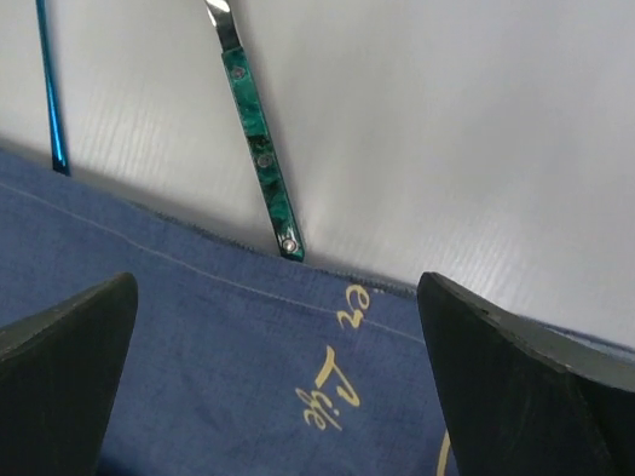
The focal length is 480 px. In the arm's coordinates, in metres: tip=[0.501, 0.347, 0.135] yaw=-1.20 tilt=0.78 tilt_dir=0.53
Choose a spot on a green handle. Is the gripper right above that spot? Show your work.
Green handle: pixel (235, 61)
Where the gripper would land: (307, 235)
Gap right in the picture ≈ -0.037 m
Gap up in the picture ≈ 0.090 m
Picture right, in the arm's axes = (cos(yaw), sin(yaw)) = (cos(-1.20), sin(-1.20)) = (0.362, -0.932)
Picture up, in the arm's axes = (-sin(yaw), cos(yaw)) = (0.932, 0.362)
Move = gap right × picture right + gap up × picture up = -0.037 × (0.362, -0.932) + 0.090 × (0.932, 0.362) = (0.070, 0.067) m
Target = tip + move = (0.501, 0.347) + (0.070, 0.067) = (0.571, 0.414) m
Length of the move = √(0.070² + 0.067²) = 0.097 m
Lined up (within 0.02 m)? 0.097 ≥ 0.02, so no
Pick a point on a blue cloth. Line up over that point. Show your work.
Blue cloth: pixel (241, 327)
Where the gripper would land: (307, 235)
Gap right in the picture ≈ -0.036 m
Gap up in the picture ≈ -0.053 m
Picture right, in the arm's axes = (cos(yaw), sin(yaw)) = (cos(-1.20), sin(-1.20)) = (0.362, -0.932)
Picture up, in the arm's axes = (-sin(yaw), cos(yaw)) = (0.932, 0.362)
Move = gap right × picture right + gap up × picture up = -0.036 × (0.362, -0.932) + (-0.053) × (0.932, 0.362) = (-0.062, 0.014) m
Target = tip + move = (0.501, 0.347) + (-0.062, 0.014) = (0.439, 0.361) m
Length of the move = √((-0.062)² + 0.014²) = 0.064 m
Lined up before the move (within 0.02 m)? 0.064 ≥ 0.02, so no
